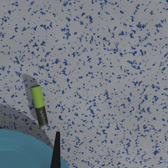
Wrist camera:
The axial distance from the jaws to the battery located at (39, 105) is 6.7 centimeters.
